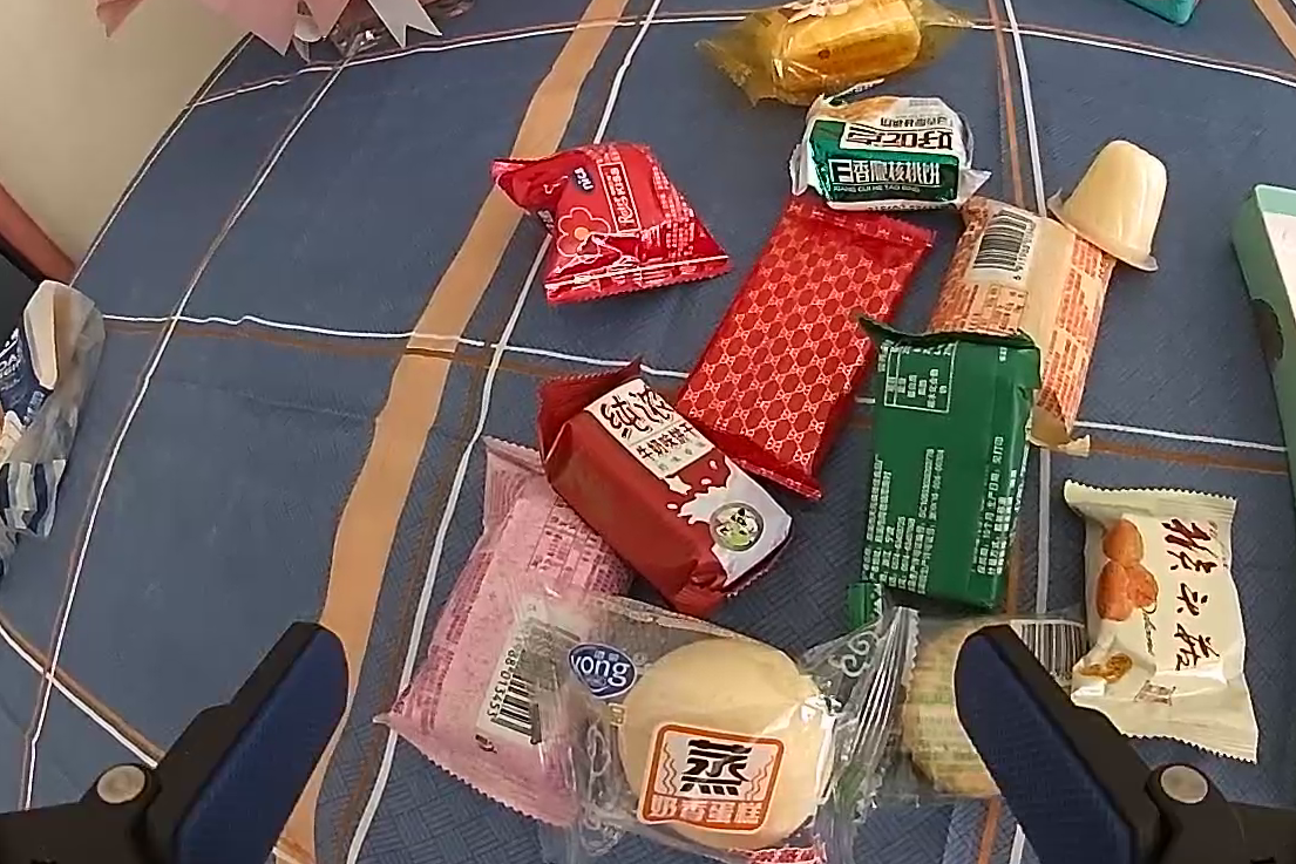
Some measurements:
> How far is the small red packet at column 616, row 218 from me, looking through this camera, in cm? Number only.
24.9
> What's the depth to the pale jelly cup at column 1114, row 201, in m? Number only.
0.208
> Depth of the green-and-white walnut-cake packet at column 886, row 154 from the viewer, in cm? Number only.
23.8
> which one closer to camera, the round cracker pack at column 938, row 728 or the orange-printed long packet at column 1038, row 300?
round cracker pack
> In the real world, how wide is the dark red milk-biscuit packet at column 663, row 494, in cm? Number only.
4.4
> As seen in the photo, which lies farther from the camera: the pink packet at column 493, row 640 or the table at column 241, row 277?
table
